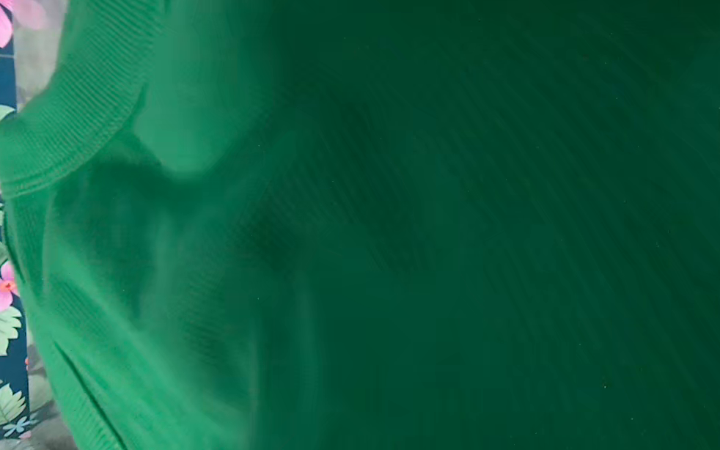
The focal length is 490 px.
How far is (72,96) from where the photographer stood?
136 millimetres

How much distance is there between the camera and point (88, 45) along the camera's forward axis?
12.9 centimetres

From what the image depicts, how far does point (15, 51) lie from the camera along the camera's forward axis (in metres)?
0.223

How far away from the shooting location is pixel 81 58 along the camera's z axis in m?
0.132

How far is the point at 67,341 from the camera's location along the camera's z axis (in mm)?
164

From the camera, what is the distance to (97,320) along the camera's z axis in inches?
5.72

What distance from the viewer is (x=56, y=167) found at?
0.148m

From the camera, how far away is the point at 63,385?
17.9cm

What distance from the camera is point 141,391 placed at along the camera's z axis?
13.9cm
